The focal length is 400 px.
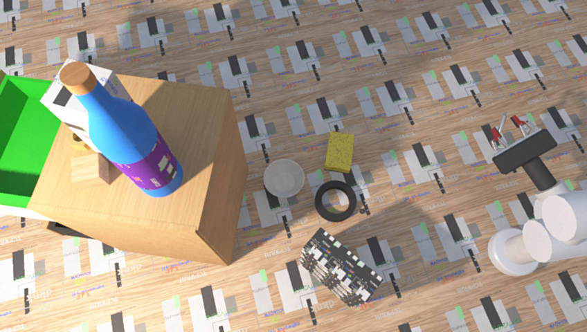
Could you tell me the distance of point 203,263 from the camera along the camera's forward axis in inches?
40.36

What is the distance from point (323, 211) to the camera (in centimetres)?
105.7

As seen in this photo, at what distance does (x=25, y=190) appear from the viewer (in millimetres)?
769

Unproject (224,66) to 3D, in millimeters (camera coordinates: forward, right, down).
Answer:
(1250, -216, -314)

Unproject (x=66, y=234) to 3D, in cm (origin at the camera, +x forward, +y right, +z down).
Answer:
(102.4, -58.4, 17.7)

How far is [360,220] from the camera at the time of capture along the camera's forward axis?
107.4cm

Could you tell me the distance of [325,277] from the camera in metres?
0.897

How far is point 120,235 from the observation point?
2.601ft

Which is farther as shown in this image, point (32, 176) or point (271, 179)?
point (271, 179)

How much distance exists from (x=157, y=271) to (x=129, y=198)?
0.414 meters

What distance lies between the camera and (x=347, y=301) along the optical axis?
0.945m

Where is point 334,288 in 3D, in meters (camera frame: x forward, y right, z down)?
(0.934, 0.096, 0.288)

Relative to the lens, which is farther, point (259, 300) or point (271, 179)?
point (271, 179)

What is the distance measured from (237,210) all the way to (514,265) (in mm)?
714

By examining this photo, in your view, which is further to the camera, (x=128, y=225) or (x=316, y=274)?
(x=316, y=274)

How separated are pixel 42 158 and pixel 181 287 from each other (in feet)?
1.446

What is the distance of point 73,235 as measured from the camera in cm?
101.8

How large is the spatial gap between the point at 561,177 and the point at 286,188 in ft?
2.554

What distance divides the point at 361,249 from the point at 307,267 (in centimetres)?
16.2

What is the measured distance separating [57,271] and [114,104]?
754mm

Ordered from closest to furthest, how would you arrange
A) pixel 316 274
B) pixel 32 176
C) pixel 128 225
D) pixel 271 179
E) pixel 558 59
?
pixel 128 225 → pixel 32 176 → pixel 316 274 → pixel 271 179 → pixel 558 59

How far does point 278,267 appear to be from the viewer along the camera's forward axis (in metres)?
1.025

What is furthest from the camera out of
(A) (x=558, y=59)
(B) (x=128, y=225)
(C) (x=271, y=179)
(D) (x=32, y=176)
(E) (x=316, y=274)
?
(A) (x=558, y=59)
